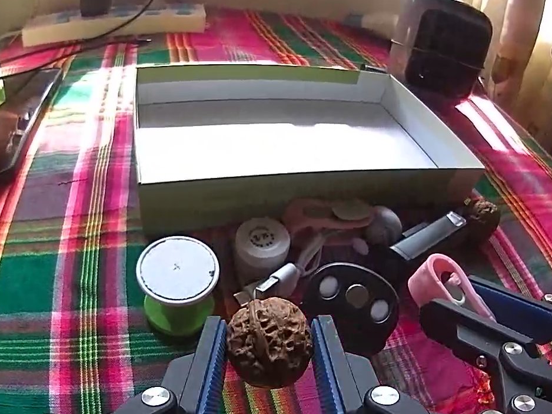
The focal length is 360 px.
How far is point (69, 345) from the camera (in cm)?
14.1
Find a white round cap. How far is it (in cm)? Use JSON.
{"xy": [178, 271], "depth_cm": 14.2}
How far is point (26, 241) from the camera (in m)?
0.172
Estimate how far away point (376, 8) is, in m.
0.565
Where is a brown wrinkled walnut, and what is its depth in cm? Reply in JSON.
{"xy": [269, 345], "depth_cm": 10.6}
